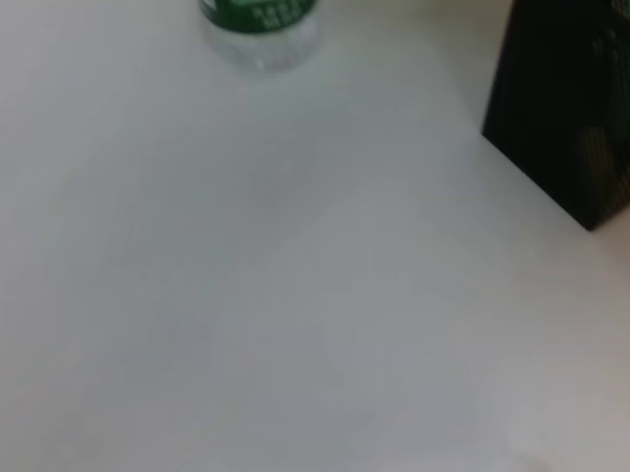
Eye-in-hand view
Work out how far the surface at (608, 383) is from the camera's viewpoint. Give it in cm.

approx. 30.0 cm

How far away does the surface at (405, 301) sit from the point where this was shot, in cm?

approx. 32.2 cm

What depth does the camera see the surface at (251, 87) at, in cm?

approx. 38.4 cm

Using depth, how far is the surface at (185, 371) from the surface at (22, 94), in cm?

approx. 17.3 cm

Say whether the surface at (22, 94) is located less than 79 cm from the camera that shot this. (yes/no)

yes

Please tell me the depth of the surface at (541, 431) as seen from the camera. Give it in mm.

approx. 292 mm

